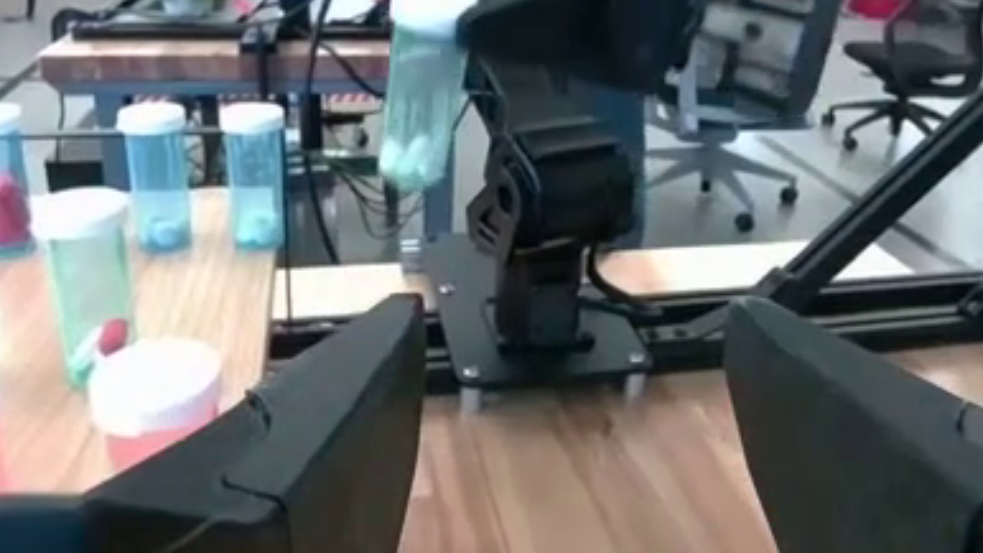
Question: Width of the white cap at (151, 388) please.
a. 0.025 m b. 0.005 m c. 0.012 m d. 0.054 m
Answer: a.

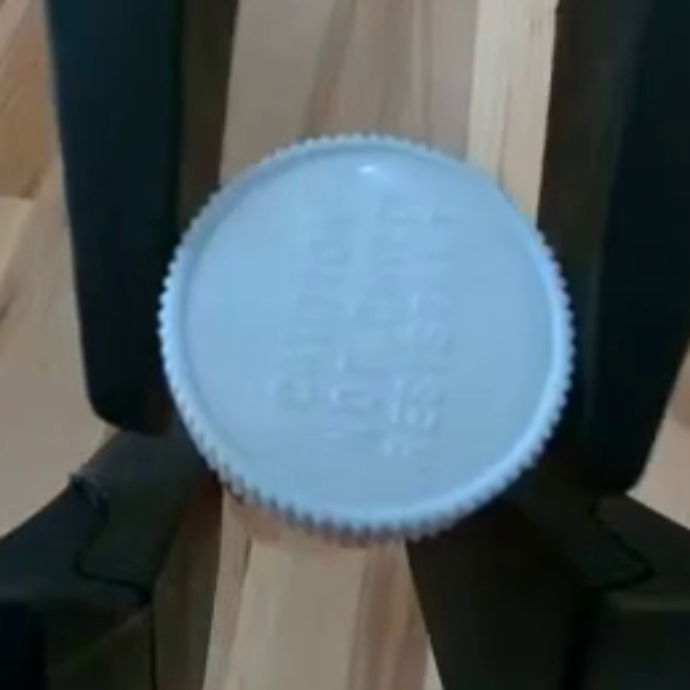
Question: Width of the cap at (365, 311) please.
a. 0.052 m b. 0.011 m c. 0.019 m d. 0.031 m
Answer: d.

